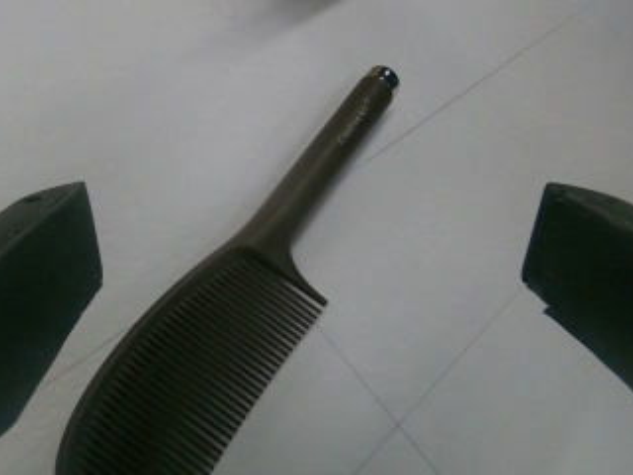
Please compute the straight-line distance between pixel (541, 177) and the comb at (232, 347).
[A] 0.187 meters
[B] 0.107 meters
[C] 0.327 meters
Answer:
A
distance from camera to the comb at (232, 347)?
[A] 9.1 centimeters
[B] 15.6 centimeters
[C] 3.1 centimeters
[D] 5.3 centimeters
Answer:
B
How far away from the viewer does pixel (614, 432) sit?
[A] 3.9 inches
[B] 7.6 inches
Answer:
B
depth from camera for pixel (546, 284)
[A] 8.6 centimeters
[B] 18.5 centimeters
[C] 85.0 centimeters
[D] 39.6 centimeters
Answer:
A
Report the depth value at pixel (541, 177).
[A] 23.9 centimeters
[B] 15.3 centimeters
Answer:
A
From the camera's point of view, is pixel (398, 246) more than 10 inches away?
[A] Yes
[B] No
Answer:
B
